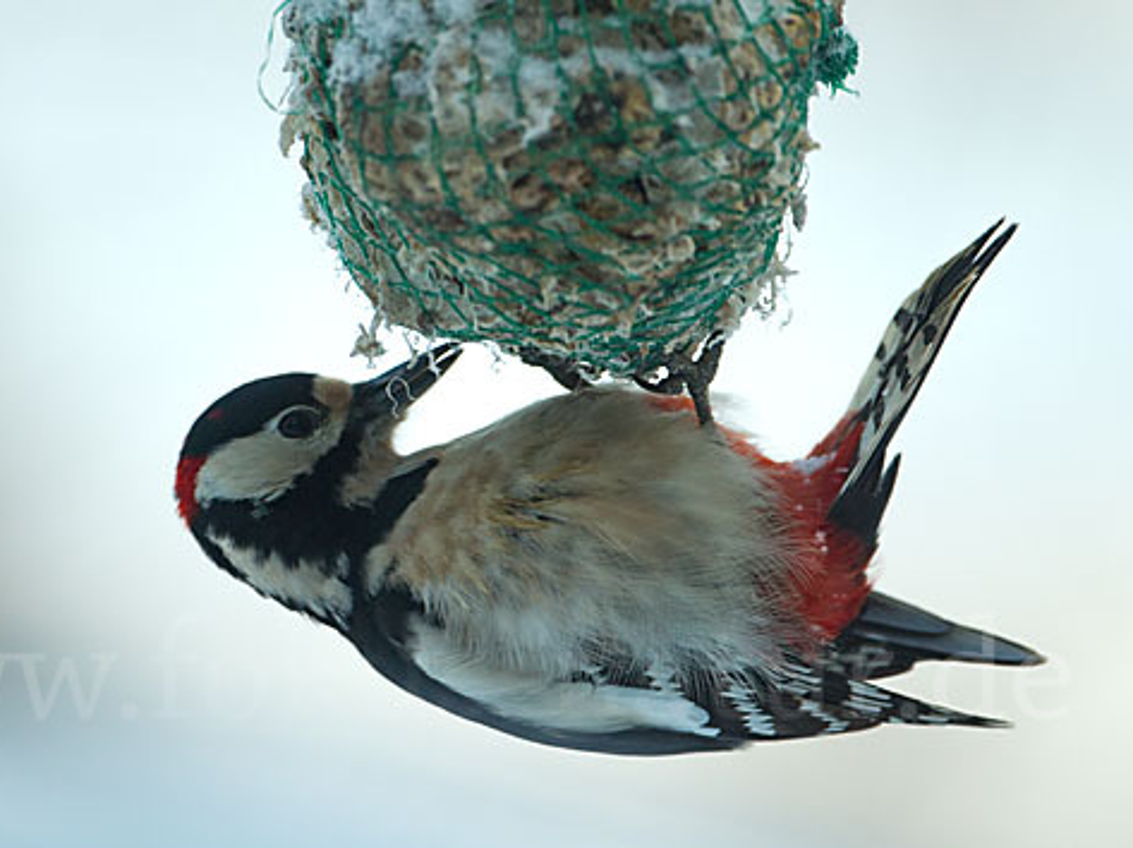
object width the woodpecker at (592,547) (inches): 3
